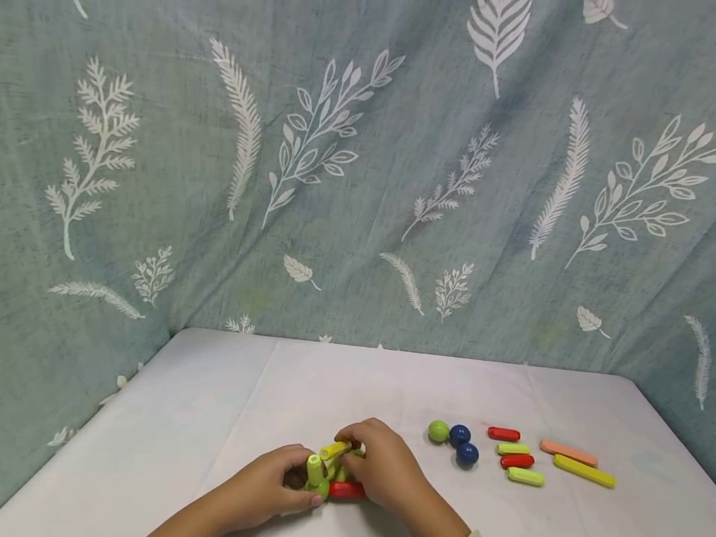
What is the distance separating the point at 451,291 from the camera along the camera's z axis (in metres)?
0.732

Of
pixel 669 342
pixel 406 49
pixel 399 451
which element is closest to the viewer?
pixel 399 451

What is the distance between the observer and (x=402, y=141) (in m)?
0.627

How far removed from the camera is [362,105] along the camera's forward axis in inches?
23.43

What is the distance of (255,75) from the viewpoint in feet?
1.827

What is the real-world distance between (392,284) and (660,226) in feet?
1.689

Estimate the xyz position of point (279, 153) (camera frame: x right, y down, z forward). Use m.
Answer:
(-0.136, -0.223, 0.643)

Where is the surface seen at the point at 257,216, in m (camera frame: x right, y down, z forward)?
(-0.184, -0.107, 0.684)

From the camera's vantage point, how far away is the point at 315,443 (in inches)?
21.69

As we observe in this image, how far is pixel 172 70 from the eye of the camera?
0.509m

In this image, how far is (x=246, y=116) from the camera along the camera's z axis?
22.60 inches

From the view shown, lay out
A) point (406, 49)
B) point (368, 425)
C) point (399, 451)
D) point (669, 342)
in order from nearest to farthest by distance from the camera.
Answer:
point (399, 451)
point (368, 425)
point (406, 49)
point (669, 342)

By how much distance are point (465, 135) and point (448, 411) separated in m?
0.533

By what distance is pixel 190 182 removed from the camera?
0.590 meters

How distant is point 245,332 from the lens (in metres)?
0.830

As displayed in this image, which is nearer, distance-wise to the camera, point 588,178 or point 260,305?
point 588,178

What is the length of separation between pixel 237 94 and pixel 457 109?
0.344m

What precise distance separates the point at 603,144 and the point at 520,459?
0.599 metres

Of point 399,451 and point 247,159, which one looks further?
point 247,159

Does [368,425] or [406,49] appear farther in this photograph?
[406,49]

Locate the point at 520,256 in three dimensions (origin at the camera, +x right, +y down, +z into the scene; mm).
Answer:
(325, -25, 692)

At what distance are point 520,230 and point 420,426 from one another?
43.2cm

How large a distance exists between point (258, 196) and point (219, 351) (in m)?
0.365
